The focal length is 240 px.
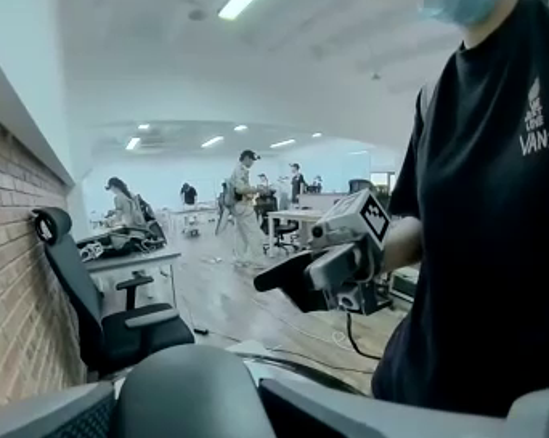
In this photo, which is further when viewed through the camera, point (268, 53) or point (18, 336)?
point (268, 53)

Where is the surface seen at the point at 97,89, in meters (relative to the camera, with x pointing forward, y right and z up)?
(1.927, -1.635, 1.426)

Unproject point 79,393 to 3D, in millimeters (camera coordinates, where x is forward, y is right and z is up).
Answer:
(56, -69, -66)

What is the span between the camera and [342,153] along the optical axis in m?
5.28

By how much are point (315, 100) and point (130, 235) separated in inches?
121.29

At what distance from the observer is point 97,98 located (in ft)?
6.38

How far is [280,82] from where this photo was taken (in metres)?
3.15

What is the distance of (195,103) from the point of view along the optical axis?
2577mm

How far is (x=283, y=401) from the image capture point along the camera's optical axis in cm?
8.3

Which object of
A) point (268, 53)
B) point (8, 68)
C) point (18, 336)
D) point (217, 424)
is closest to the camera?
point (217, 424)

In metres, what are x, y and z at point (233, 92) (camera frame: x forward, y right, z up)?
(2.826, -0.403, 1.522)

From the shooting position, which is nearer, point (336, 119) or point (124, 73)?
point (124, 73)

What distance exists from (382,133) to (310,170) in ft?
5.85

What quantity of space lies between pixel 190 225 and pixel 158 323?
453.7 centimetres

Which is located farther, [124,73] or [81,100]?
[124,73]

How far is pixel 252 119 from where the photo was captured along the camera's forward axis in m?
3.05

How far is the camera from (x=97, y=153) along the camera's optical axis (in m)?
4.03

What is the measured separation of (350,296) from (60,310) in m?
1.30

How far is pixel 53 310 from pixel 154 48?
2.73 metres

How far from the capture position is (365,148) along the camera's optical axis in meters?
5.04

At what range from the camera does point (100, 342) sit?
0.80 m

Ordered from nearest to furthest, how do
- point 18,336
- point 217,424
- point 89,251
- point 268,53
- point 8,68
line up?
1. point 217,424
2. point 8,68
3. point 18,336
4. point 89,251
5. point 268,53

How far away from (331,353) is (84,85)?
3.32m
